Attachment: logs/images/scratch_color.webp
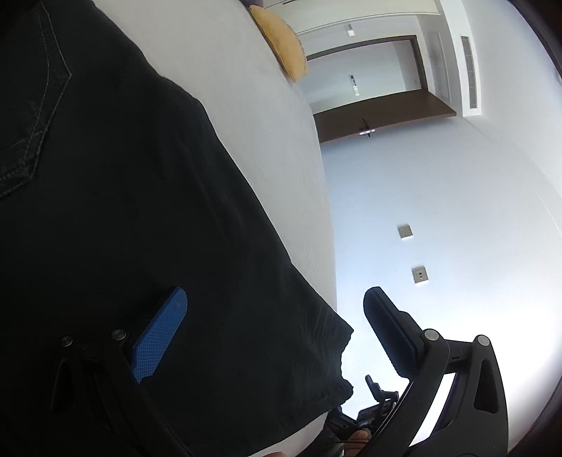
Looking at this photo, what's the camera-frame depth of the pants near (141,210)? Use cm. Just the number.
10.8
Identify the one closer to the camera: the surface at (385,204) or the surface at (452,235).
surface at (452,235)
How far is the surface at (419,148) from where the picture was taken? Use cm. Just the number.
163.0
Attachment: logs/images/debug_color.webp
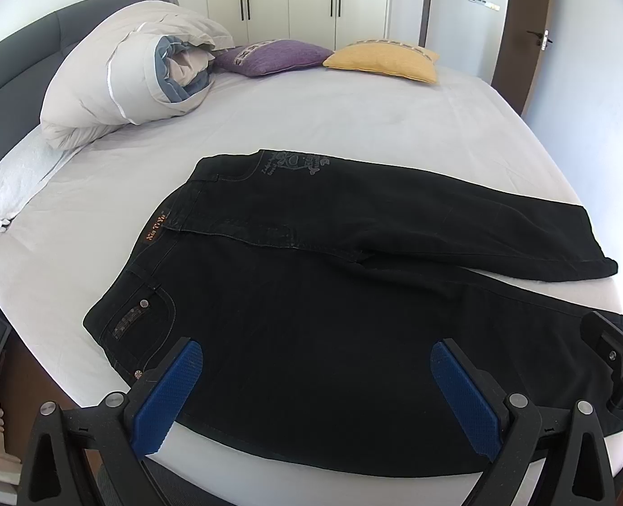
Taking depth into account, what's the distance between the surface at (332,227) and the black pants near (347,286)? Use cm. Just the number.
8.7
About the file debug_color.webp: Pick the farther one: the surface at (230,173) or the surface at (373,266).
surface at (230,173)
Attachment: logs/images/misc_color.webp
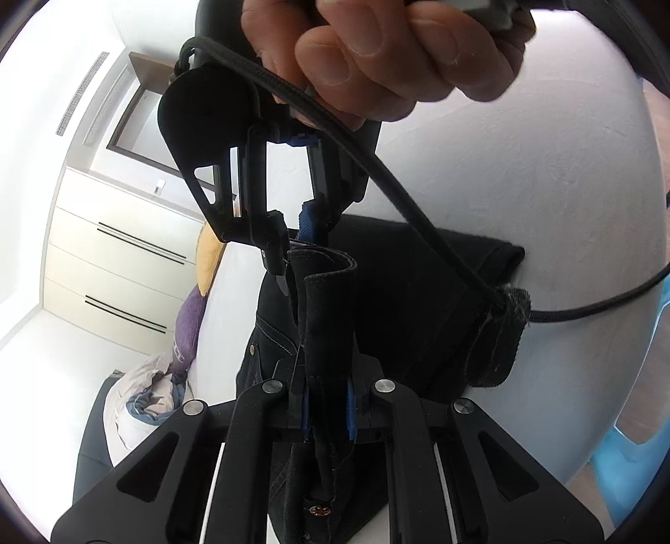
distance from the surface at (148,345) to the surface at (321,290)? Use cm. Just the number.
307.5
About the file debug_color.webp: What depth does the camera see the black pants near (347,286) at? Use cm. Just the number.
31.0
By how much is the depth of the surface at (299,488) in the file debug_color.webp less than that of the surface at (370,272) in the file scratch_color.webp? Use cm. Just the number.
104.2
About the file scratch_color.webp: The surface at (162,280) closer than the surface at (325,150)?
Yes.
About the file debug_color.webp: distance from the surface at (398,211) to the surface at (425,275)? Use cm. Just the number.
10.6
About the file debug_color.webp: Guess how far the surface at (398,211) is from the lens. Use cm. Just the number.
37.3
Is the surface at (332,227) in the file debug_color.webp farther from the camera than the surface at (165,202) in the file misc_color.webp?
No.
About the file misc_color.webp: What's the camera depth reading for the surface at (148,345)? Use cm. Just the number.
227.3
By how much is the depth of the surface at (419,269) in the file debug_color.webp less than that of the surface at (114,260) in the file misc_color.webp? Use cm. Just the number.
171.7
